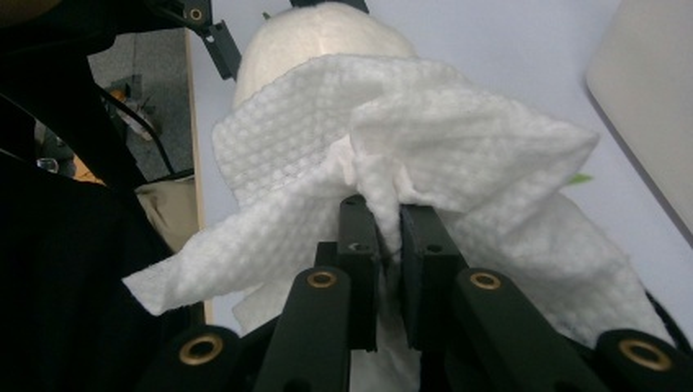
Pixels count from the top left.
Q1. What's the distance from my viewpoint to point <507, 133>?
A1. 8.9 cm

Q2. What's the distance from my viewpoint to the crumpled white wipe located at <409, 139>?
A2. 9.5 cm

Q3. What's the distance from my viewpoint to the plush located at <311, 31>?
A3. 14.9 cm

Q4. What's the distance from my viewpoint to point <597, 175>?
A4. 25.9 cm

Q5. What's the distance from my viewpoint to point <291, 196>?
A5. 9.8 cm

